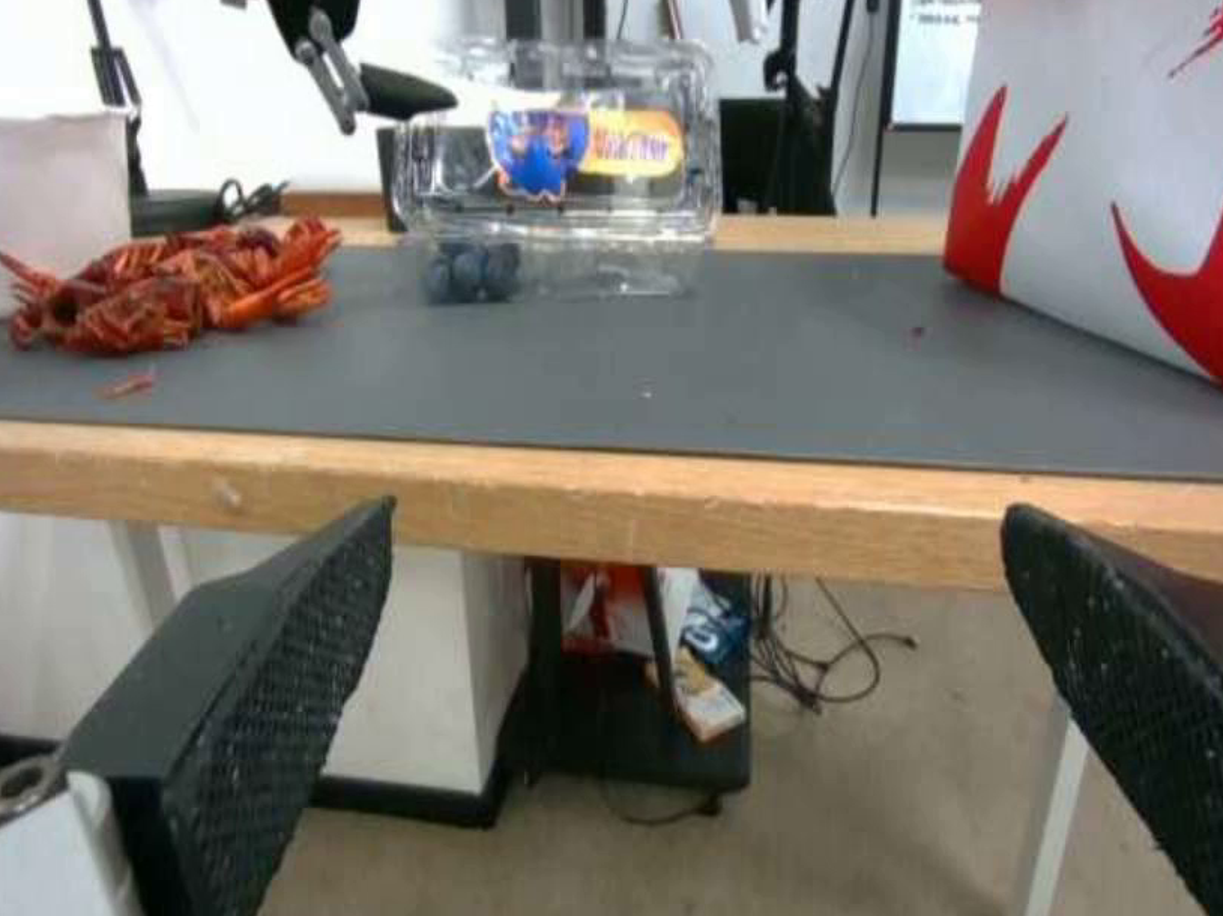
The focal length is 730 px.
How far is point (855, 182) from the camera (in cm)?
256.5
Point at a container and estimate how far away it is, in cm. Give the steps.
Position in the image: (570, 177)
Edges: (391, 170), (720, 170)
Size in pixels = 720 - 391 = 329 px
True size ≈ 21.0 cm
Distance = focal length * true size / size in pixels = 730 * 21.0 / 329 = 46.6 cm
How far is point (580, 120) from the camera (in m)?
0.47
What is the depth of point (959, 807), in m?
1.24
